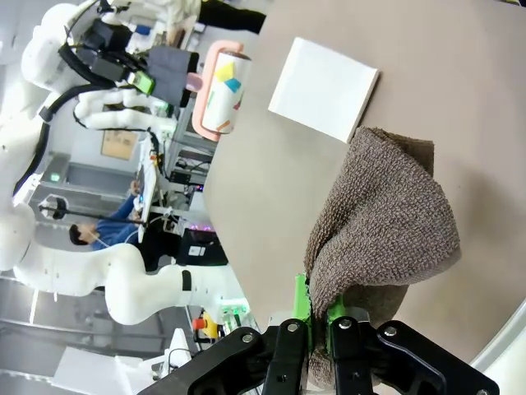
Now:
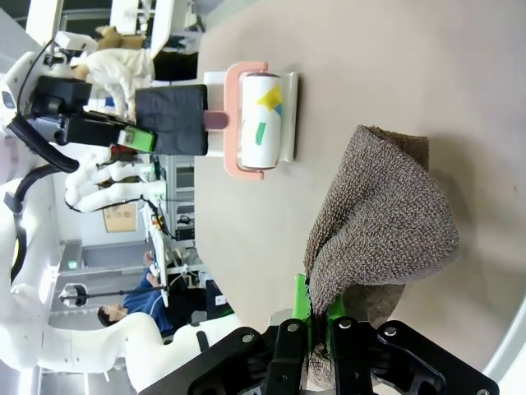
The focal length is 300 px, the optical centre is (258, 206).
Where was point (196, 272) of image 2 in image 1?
[178, 218]
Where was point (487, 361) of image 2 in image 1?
[474, 354]
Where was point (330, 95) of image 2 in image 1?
[404, 100]
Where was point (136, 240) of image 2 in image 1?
[126, 170]
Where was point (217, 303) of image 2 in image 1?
[190, 253]
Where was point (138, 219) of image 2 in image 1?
[135, 150]
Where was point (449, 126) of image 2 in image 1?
[498, 163]
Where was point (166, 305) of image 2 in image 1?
[140, 241]
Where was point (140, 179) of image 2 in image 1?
[150, 112]
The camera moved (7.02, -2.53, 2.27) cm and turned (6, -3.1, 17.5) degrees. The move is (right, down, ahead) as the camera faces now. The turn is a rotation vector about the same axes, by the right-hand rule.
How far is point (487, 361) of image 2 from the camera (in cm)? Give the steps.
In image 1: (474, 354)
Lens distortion: too large to triangulate
Depth ≈ 14.5 cm
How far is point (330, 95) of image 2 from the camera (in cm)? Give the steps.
In image 1: (404, 100)
Lens distortion: too large to triangulate
Depth ≈ 28.3 cm
